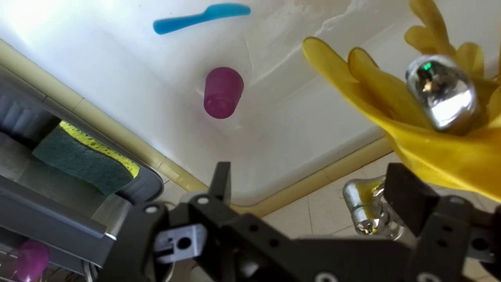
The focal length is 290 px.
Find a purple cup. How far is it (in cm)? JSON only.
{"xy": [223, 92], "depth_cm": 50.9}
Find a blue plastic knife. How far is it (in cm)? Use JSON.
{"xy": [201, 17], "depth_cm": 50.1}
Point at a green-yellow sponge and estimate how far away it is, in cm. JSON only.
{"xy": [86, 156], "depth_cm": 37.8}
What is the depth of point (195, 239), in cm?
11.4
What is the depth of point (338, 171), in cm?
49.1
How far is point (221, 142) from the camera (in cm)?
60.9
